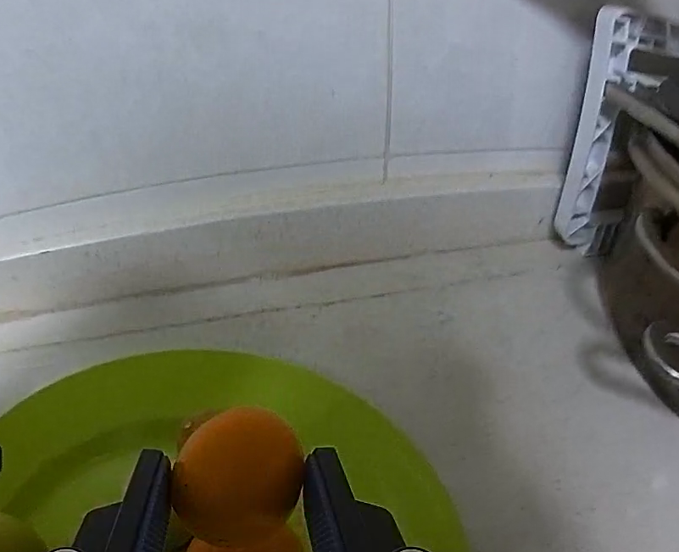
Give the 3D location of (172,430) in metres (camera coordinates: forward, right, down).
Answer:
(0.213, -0.072, 0.068)

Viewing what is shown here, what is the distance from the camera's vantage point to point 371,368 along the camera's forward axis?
0.26m

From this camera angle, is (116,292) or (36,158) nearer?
(36,158)

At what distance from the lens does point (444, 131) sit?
0.993 feet

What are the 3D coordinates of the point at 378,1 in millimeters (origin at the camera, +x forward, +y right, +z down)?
(243, 26, -141)

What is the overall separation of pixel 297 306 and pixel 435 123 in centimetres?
13.5

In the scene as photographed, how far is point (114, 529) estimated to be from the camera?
8.0cm

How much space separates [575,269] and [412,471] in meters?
0.21

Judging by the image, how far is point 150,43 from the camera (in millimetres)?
225

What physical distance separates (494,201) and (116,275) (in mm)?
237

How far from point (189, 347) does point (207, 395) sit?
53 millimetres

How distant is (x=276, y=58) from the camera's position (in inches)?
9.82

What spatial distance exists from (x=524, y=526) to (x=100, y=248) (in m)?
0.26

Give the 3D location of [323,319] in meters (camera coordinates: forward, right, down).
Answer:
(0.287, -0.009, 0.024)

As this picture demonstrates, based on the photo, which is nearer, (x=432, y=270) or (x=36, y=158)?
(x=36, y=158)

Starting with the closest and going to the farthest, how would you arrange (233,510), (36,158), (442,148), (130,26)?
(233,510), (130,26), (36,158), (442,148)

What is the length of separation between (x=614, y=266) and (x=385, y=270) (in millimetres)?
145

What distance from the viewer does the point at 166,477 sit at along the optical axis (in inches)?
4.26

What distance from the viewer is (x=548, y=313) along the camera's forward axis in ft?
0.98

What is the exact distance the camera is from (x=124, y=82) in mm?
233

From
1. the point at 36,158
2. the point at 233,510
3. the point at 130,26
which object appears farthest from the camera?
the point at 36,158

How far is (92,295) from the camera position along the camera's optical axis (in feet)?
0.94
